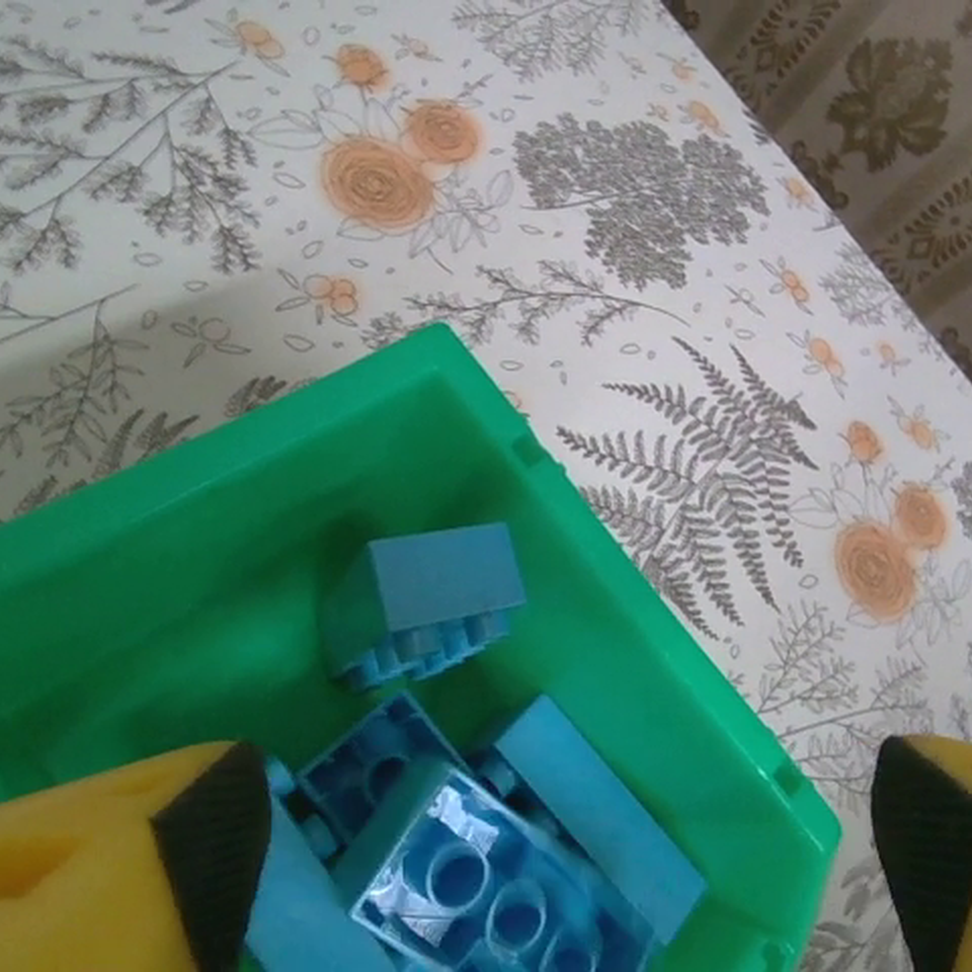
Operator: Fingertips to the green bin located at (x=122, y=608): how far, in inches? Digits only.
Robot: 5
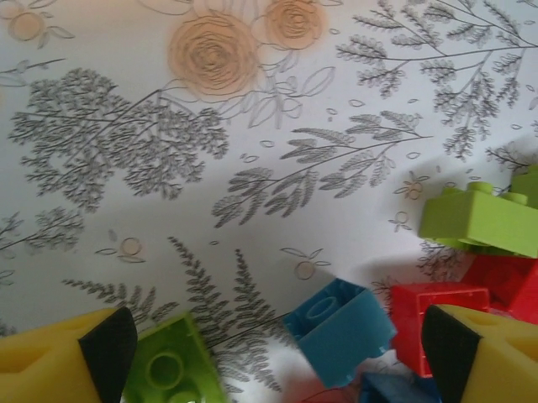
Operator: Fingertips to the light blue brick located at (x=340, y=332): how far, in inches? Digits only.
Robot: 1
